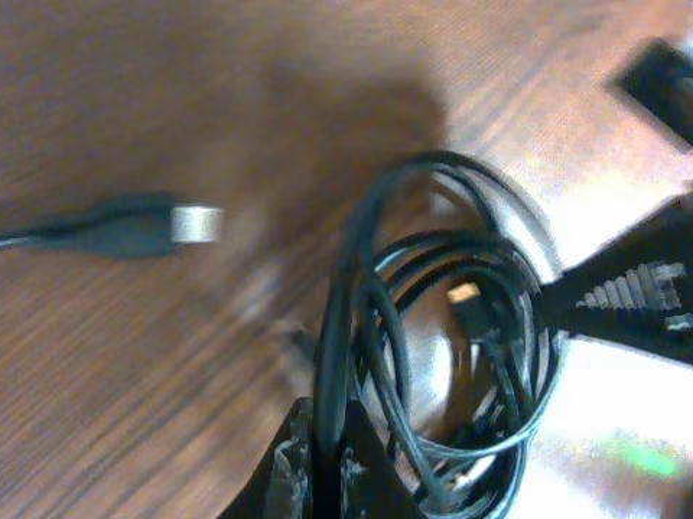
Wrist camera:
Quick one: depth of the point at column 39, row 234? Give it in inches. Around 5.5 inches
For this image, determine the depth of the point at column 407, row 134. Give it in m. Around 0.223 metres
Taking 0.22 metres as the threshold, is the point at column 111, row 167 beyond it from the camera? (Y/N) N
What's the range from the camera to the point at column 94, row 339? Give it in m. Around 0.147 metres
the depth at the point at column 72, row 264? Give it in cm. Around 14.5 centimetres
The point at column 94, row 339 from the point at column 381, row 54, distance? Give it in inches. Around 6.8 inches
